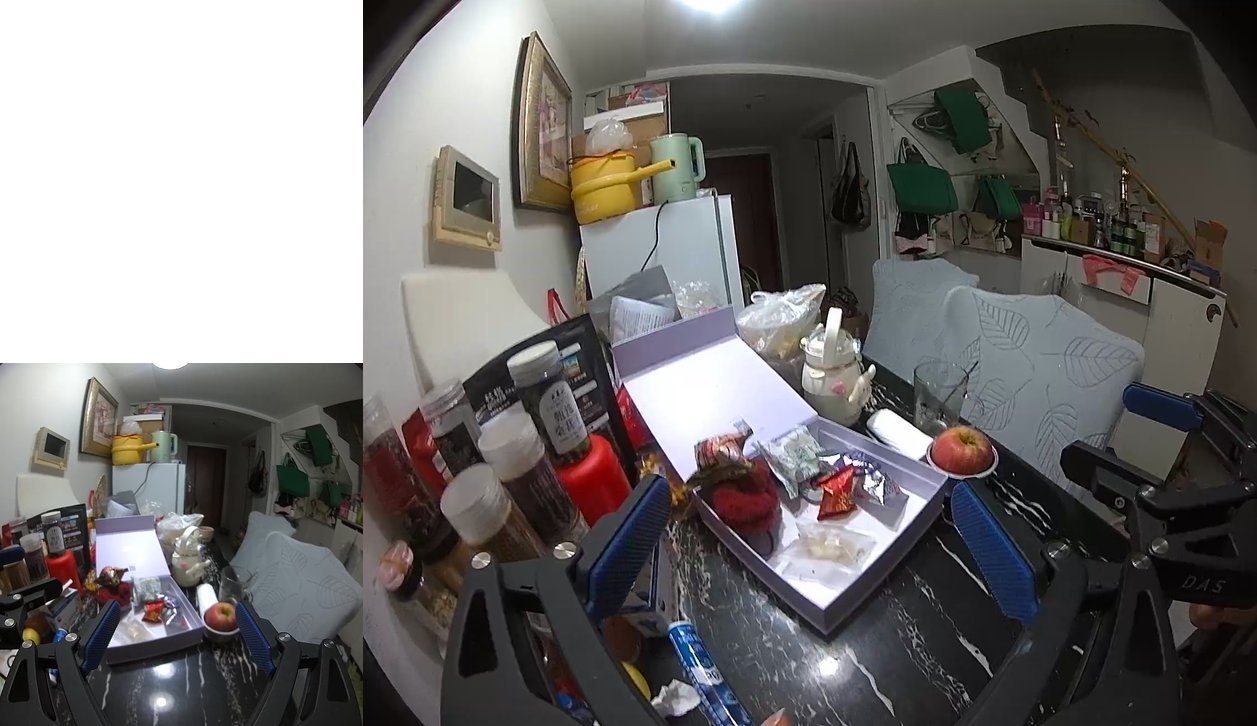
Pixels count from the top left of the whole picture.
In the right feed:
The z-distance from the camera to the lavender box at (871, 578) is 29.0 cm.
As for pixel (896, 308) and the soft red knit at (749, 500), the farther away is pixel (896, 308).
The distance from the camera to pixel (692, 509) is 41.1 cm.
Pixel (869, 337) appears at a camera distance of 116.9 cm.
The camera sees pixel (693, 192) at a depth of 97.1 cm.
In this image, the depth of pixel (1076, 402) is roughly 45.2 cm.
